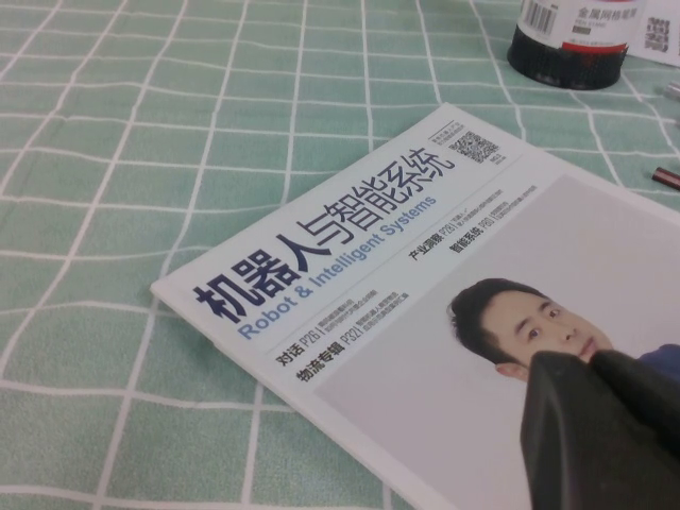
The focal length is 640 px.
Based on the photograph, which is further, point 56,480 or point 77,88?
point 77,88

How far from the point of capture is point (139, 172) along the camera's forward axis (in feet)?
1.161

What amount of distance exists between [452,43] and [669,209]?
0.796 feet

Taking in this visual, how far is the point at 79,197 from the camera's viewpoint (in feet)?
1.096

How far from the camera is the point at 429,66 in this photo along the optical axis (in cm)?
47.9

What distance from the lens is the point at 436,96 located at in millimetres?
444

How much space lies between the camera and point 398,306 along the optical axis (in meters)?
0.276

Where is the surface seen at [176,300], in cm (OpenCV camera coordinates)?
(-6.5, 1.5, 26.9)

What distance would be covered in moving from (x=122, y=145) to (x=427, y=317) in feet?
0.694

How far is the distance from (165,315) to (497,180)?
18.8cm

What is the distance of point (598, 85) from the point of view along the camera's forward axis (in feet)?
1.526

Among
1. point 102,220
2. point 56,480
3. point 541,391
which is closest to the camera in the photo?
point 541,391

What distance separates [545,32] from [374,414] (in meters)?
0.335

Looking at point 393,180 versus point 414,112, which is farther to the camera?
point 414,112

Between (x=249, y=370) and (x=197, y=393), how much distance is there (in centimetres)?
2.2

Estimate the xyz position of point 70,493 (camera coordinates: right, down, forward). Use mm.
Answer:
(-87, 76, 216)

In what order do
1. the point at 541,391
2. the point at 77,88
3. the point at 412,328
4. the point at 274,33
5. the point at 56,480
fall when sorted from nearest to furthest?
the point at 541,391
the point at 56,480
the point at 412,328
the point at 77,88
the point at 274,33

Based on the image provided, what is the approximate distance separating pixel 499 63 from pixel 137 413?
0.381 metres

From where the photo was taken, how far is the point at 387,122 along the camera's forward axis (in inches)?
16.23

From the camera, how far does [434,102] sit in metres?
0.438

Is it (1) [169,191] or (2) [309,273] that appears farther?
(1) [169,191]

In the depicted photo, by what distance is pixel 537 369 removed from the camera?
0.110 m

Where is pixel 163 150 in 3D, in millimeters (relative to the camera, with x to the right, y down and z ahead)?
(-98, -65, 373)
